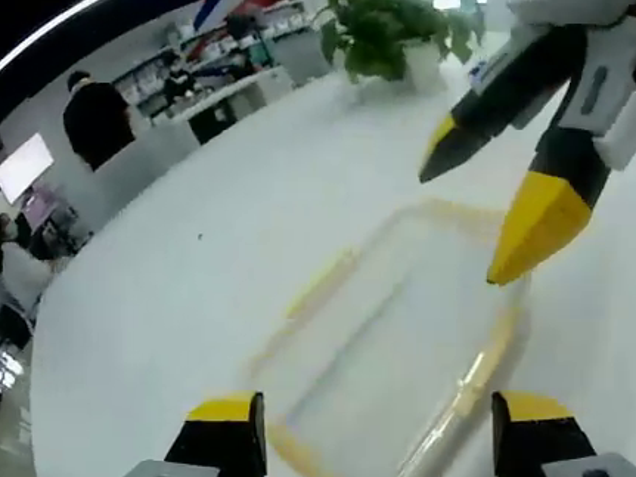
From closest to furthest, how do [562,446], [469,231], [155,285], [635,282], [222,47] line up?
[562,446]
[635,282]
[469,231]
[155,285]
[222,47]

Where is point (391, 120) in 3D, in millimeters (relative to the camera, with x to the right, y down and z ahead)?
(130, -220, 539)

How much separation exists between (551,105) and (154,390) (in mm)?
711

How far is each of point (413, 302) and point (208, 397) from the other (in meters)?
0.193

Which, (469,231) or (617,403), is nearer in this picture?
(617,403)

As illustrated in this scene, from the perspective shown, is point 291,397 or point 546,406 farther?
point 291,397

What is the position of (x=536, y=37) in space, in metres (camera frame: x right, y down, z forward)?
(0.108, -0.110, 0.110)

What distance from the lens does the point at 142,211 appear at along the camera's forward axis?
0.732m

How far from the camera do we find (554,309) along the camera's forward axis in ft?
0.569

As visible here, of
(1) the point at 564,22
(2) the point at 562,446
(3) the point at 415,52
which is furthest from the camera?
(3) the point at 415,52

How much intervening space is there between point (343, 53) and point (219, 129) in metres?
3.259

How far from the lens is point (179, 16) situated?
3.652m

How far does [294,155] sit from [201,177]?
276 mm

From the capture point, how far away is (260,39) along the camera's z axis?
3.635 metres

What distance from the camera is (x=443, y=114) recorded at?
1.605 ft

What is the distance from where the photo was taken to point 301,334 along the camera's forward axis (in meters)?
0.250

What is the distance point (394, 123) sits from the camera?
522 millimetres

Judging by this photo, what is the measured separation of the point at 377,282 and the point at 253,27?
433.5 centimetres

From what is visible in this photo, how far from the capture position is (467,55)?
24.08 inches

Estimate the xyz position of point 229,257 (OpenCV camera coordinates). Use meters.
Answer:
(-0.111, 0.023, 0.380)

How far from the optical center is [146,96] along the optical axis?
3757 millimetres

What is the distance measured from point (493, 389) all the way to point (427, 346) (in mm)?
57
